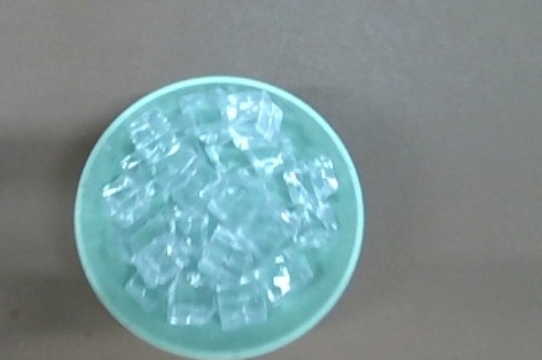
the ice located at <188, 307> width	2 cm
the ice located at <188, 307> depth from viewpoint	31 cm
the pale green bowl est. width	13 cm
